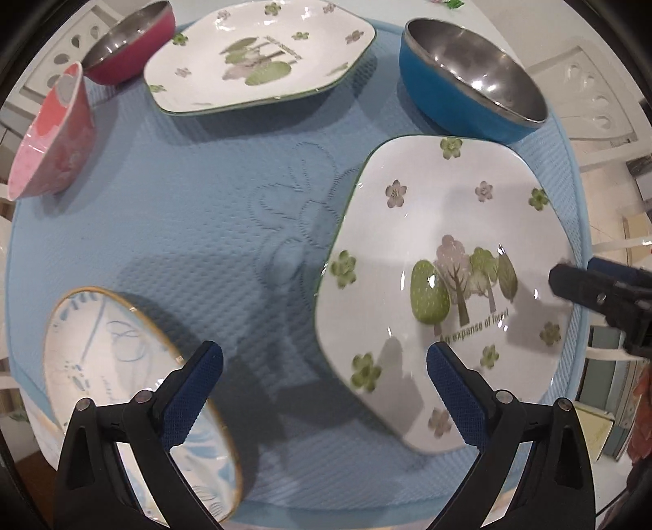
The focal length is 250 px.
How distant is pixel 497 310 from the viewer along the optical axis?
4.91 inches

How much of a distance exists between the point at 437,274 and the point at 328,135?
3.88 inches

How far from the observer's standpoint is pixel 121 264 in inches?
4.66

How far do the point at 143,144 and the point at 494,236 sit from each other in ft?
0.80

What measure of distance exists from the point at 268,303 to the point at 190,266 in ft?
0.16

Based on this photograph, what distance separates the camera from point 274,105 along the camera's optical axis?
5.10 inches

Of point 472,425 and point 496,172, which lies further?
point 496,172

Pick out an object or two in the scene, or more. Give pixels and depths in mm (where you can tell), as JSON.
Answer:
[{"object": "gold-rimmed blue-flower plate", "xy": [102, 358]}, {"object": "blue steel bowl", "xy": [469, 73]}, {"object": "crimson steel bowl", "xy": [126, 40]}, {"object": "blue mat", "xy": [204, 212], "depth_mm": 122}, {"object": "pink bowl", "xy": [53, 135]}, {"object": "white tree-pattern plate", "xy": [443, 277], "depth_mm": 125}]

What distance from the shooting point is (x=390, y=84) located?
0.459ft

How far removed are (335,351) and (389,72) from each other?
198mm

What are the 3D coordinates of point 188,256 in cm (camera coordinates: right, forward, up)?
(-7.2, 12.0, 0.8)

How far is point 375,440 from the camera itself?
11.9 centimetres

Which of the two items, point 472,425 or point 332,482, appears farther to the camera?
point 332,482

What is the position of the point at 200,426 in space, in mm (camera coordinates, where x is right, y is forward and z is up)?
(-71, 112, -89)

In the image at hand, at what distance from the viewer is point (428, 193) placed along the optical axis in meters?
0.13

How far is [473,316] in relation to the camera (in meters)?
0.12

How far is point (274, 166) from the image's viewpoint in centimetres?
12.6
